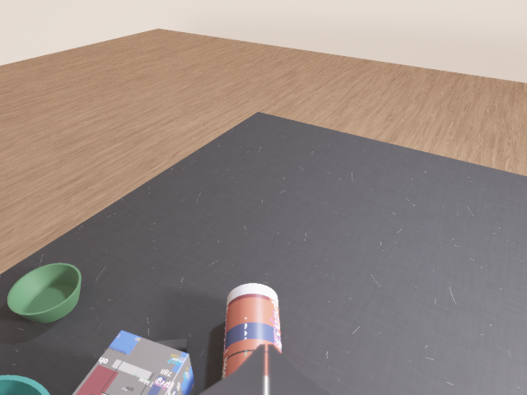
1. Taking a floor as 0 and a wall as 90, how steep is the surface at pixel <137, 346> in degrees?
0
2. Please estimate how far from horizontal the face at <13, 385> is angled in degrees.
80
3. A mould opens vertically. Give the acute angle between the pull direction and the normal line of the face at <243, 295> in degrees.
20
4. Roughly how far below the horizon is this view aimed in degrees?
36
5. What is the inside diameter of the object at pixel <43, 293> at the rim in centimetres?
8
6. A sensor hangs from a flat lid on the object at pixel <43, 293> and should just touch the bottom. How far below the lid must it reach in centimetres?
3
